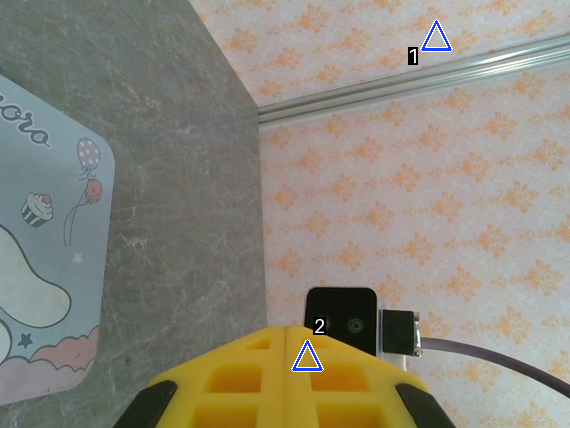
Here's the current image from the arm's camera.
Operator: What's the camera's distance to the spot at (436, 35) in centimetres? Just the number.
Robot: 62.3
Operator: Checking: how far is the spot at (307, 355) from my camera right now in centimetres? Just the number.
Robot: 7.4
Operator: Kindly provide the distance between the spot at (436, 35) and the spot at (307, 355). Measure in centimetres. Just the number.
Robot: 70.8
